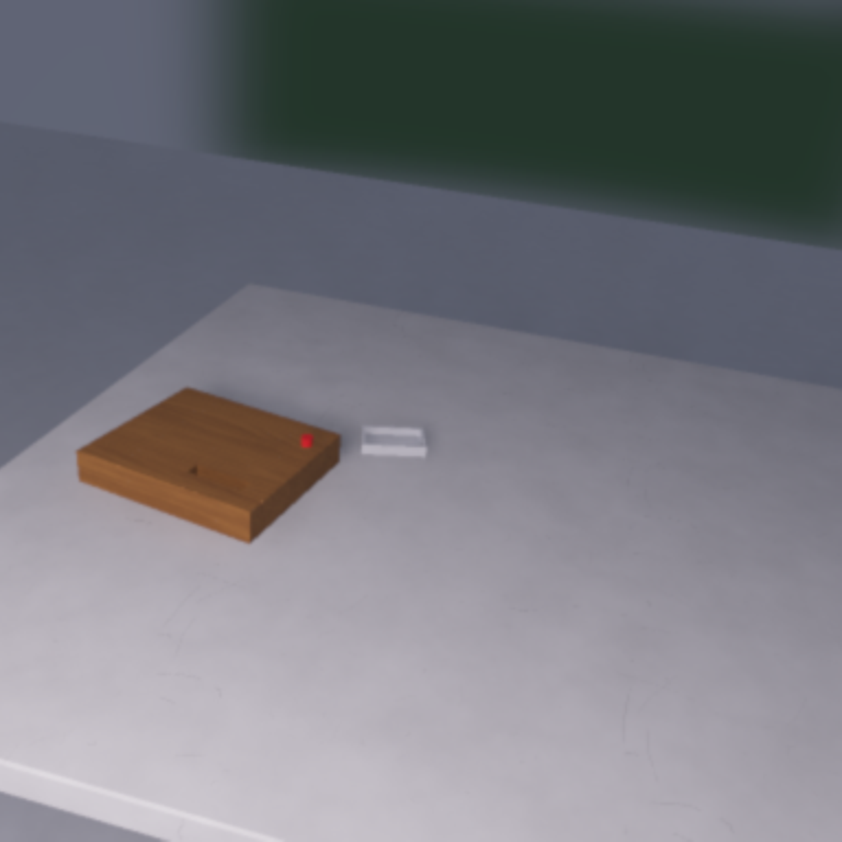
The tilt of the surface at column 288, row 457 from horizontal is 0°.
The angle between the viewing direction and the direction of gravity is 62°.
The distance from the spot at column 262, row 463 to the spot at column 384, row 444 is 16.5 cm.
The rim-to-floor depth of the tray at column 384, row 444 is 0.8 cm.
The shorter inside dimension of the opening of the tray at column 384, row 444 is 3.7 cm.
